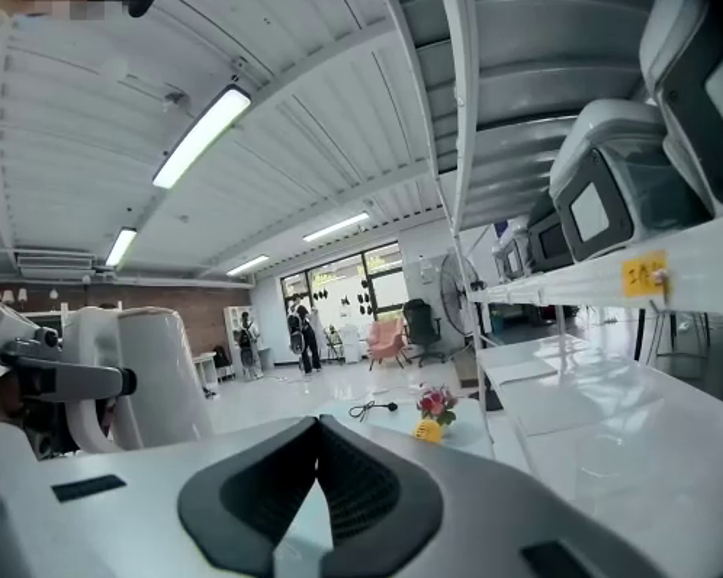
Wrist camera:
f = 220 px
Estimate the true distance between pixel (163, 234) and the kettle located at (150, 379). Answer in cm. around 395.0 centimeters
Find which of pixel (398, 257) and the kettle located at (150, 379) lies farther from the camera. pixel (398, 257)
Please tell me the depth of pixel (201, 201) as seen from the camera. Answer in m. around 2.361 meters
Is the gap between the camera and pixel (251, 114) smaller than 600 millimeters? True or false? false
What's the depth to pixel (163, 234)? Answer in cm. around 264.4 centimeters
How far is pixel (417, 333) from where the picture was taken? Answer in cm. around 379.1 centimeters
